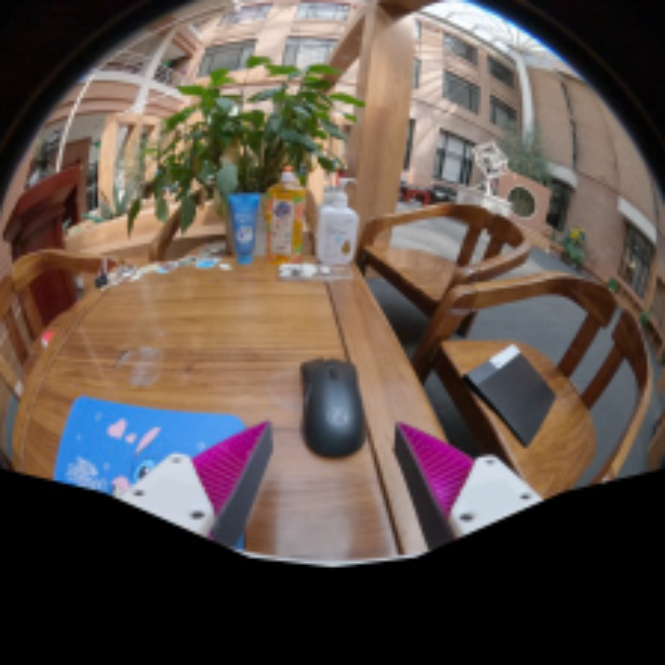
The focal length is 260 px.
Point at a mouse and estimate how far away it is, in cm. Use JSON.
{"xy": [333, 420], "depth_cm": 22.3}
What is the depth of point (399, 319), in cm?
153.5
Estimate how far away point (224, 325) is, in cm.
36.7
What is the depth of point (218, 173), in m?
0.639
